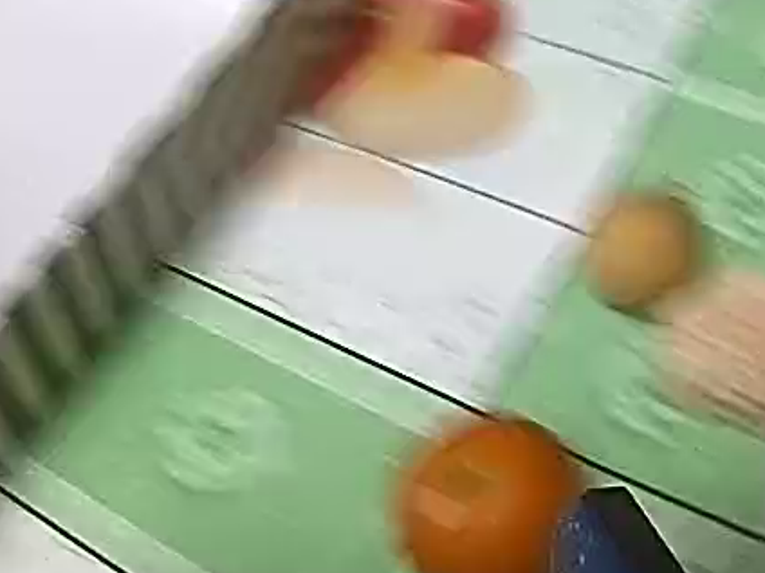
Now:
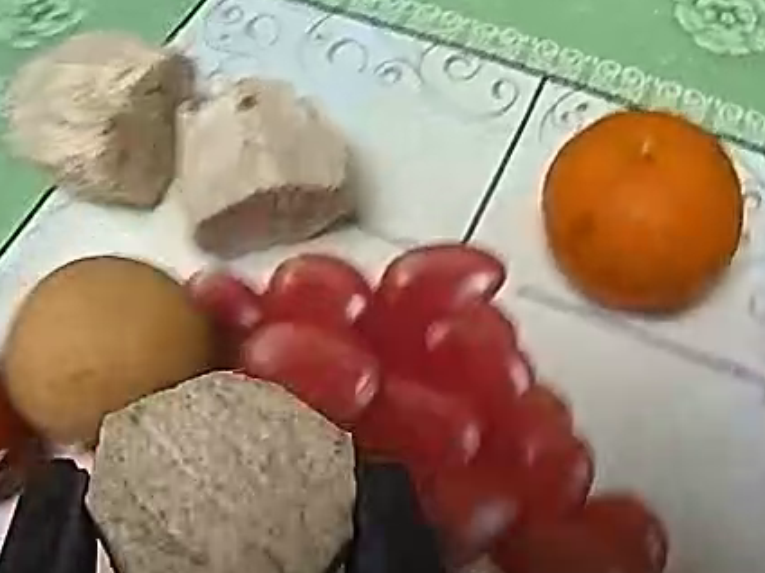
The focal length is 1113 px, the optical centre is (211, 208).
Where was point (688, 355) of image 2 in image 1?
out of view
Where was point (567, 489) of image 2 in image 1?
out of view
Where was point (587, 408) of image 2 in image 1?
out of view
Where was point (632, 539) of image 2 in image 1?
out of view
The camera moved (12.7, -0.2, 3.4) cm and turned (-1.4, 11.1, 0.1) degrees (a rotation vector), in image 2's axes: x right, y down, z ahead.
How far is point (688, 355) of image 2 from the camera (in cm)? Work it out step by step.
In image 1: out of view, so can't triangulate
Estimated depth ≈ 15.7 cm
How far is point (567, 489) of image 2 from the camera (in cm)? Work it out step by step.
In image 1: out of view, so can't triangulate
Estimated depth ≈ 14.6 cm
